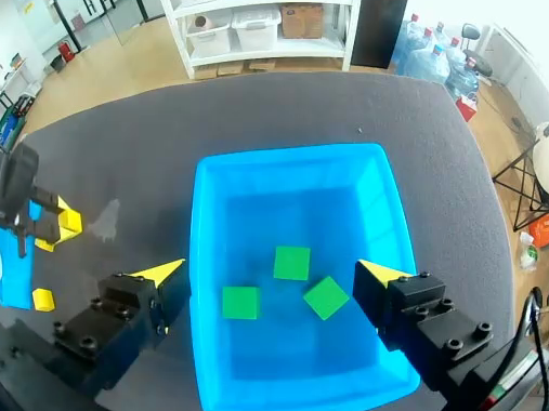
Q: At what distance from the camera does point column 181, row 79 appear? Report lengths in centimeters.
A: It's about 143.0 centimeters away.
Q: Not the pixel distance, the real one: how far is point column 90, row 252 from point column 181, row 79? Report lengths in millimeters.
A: ~1619 millimeters
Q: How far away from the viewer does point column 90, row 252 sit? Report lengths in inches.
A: 9.6 inches, roughly.
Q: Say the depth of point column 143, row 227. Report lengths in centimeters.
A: It's roughly 25.3 centimeters from the lens.
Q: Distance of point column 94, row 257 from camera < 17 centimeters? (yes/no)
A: No
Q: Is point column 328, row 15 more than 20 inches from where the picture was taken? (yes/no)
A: Yes
